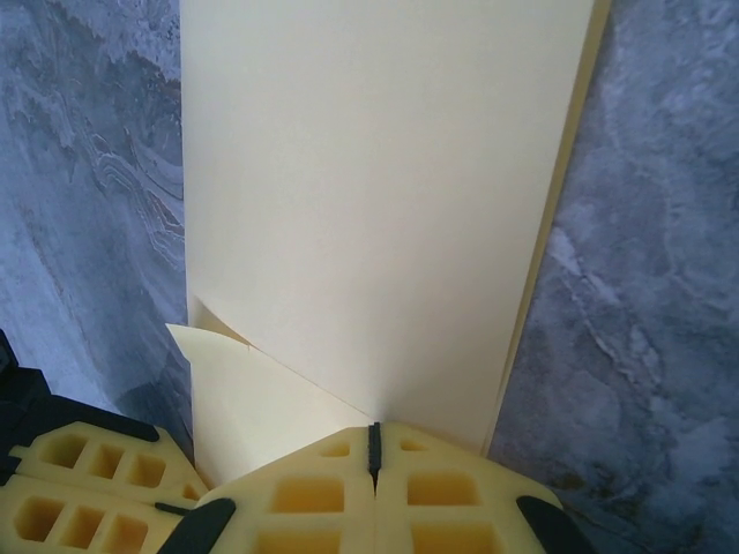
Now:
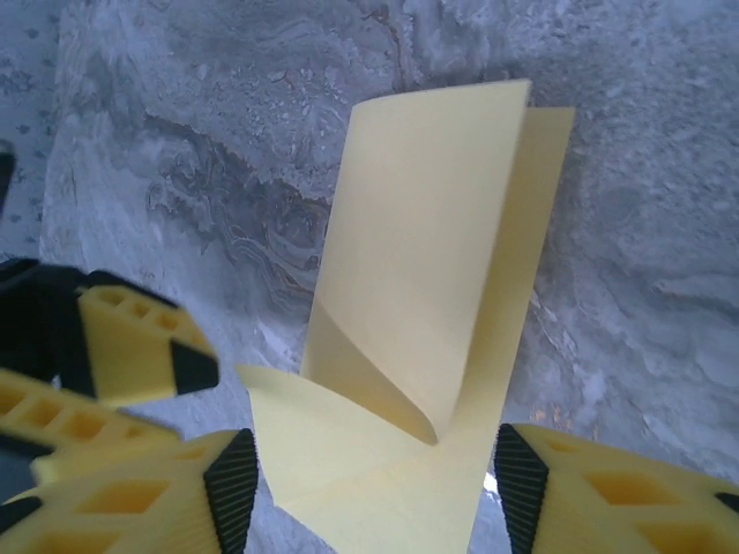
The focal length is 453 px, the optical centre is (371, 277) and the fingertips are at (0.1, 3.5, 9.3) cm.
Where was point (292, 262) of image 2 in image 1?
[167, 188]
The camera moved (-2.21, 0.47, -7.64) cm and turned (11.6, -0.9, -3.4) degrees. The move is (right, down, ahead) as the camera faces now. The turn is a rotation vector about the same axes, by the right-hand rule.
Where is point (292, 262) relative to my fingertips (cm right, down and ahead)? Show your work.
Same point in image 1: (167, 188)
Lens distortion: small
Without the rotation = (167, 188) rotated by (-11.6, 0.9, 3.4) degrees = (183, 270)
Shift in x = 183 - 292 = -109 px
Pixels from centre = 183 - 371 = -188 px
Depth = (focal length * move right - pixels from centre * move ahead) / shift = (453 * (-2.21) - (-188) * (-7.64)) / (-109) = (-1001.13 - 1436.32) / (-109) = -2437.45 / (-109) = 22.4 cm
Right of the camera = (x - centre x) * depth / focal length = (292 - 371) * 22.4 / 453 = -3.9 cm
Down from the camera = (y - centre y) * depth / focal length = (262 - 277) * 22.4 / 453 = -0.7 cm
Offset = (right, down, depth) - fingertips = (-3.9, -0.7, 22.4) - (0.1, 3.5, 9.3) = (-4.0, -4.2, 13.1) cm
Between the fingers? no
